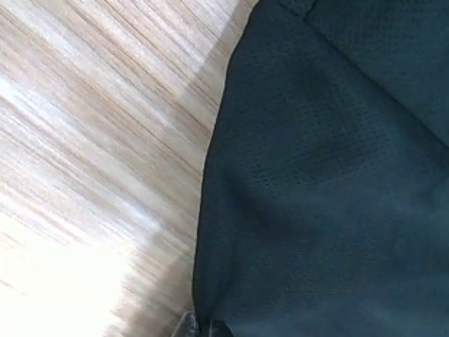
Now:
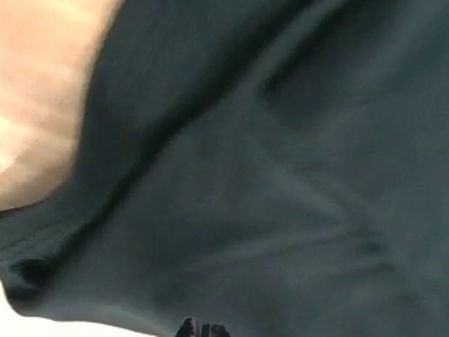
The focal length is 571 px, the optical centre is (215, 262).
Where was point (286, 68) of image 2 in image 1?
moved
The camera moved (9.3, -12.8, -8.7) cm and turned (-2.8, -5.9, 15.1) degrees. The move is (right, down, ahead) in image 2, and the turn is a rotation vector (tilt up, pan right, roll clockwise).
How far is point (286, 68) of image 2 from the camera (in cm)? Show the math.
Same point in image 1: it moved, so can't triangulate
Estimated depth ≈ 14.3 cm
